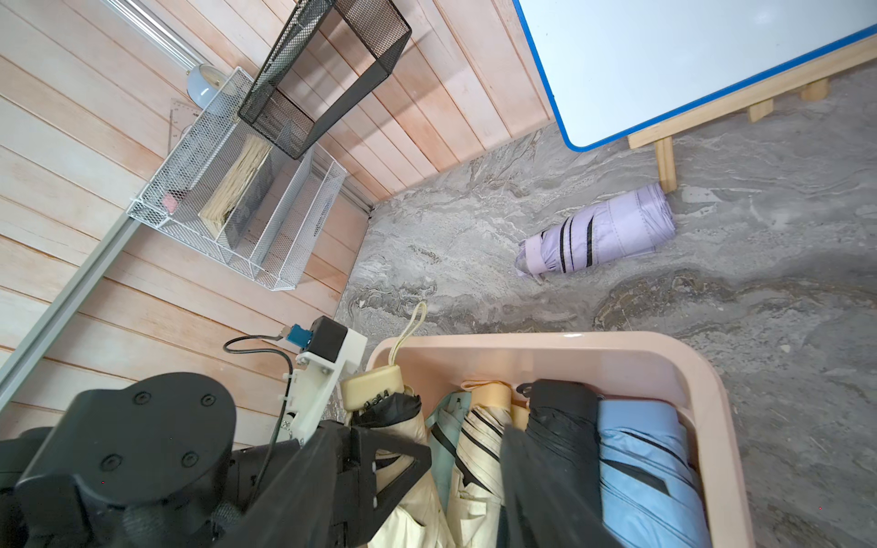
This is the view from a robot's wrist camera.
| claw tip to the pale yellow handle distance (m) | 0.155 |
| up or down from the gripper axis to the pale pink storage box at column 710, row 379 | down |
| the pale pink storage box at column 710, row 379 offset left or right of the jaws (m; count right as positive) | +0.149 |
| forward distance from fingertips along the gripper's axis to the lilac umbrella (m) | 0.271 |
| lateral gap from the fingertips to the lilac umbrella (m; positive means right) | +0.203 |
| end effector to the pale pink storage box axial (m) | 0.056 |
